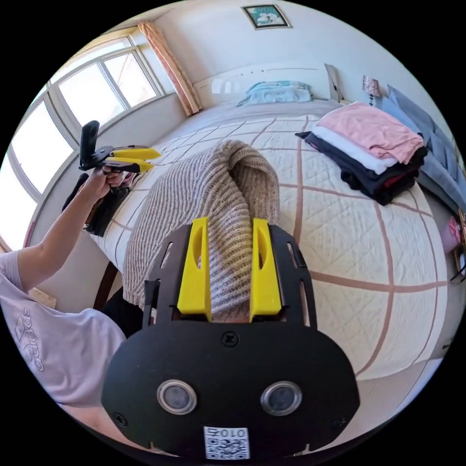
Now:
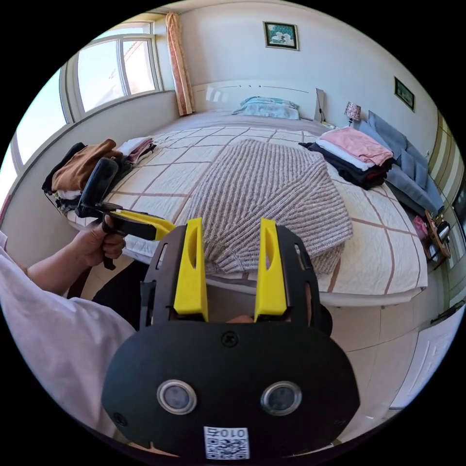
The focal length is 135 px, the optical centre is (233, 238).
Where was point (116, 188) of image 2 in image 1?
[114, 216]
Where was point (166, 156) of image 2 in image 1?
[153, 177]
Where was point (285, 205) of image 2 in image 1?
hidden
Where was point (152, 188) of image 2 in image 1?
[132, 221]
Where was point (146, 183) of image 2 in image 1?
[130, 215]
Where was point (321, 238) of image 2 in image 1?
hidden
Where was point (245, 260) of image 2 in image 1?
hidden
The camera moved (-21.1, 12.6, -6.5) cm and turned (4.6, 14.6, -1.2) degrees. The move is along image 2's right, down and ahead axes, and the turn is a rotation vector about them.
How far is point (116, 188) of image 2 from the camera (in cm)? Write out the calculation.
Same point in image 1: (114, 216)
Lens distortion: too large to triangulate
Estimated depth ~ 43.1 cm
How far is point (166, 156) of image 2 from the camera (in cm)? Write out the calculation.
Same point in image 1: (153, 177)
Lens distortion: too large to triangulate
Estimated depth ~ 55.3 cm
